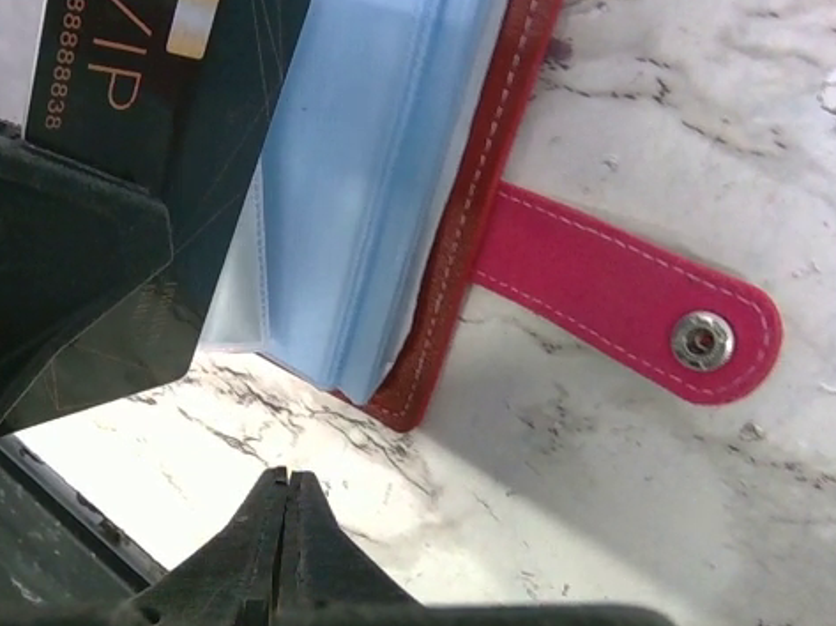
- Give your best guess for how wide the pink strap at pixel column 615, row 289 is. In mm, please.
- ~20 millimetres
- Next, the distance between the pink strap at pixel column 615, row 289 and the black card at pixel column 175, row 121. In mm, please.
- ~83 millimetres
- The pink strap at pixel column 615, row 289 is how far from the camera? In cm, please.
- ~12.5 centimetres
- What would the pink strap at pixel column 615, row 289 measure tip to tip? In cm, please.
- ~5.6 centimetres
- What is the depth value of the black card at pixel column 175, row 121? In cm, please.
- ~11.6 centimetres
